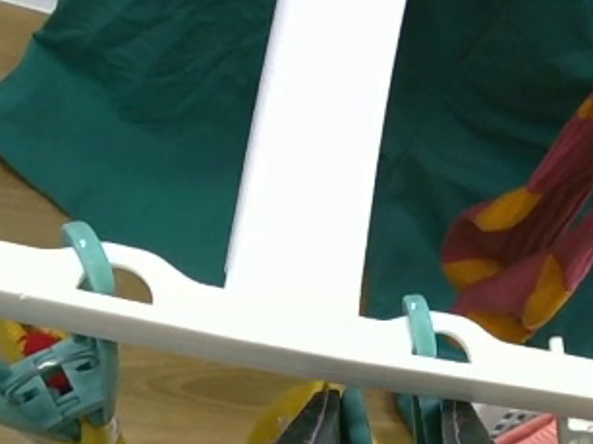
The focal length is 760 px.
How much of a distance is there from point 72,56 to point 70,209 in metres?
0.109

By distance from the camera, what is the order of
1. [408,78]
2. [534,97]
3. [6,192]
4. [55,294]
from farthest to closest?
[6,192] → [408,78] → [534,97] → [55,294]

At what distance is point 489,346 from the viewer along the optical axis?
0.121 m

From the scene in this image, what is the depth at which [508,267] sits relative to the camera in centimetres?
44.1

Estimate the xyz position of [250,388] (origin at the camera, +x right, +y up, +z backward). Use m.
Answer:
(-0.032, -0.119, -0.543)

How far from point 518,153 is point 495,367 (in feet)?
1.280

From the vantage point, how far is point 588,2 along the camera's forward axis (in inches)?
13.81

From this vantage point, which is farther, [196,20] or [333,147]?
[196,20]

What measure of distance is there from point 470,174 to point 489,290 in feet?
0.307

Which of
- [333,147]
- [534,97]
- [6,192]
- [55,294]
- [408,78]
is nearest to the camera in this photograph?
[55,294]

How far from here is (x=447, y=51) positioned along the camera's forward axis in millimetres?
462

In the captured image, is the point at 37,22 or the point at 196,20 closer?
the point at 196,20

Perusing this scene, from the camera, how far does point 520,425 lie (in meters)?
0.500

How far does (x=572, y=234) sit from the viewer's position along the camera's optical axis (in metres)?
0.387

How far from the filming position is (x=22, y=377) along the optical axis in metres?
0.130

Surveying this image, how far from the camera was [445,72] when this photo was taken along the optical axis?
47.3cm

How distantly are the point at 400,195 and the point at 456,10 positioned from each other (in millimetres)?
163

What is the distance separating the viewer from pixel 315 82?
139 mm

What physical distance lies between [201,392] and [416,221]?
0.647ft

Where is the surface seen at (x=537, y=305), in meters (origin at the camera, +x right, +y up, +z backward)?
(0.139, -0.048, -0.419)

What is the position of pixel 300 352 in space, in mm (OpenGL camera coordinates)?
(1, -19, -113)

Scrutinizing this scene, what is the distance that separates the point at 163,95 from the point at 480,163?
24.1 cm

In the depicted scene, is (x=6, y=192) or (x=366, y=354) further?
(x=6, y=192)
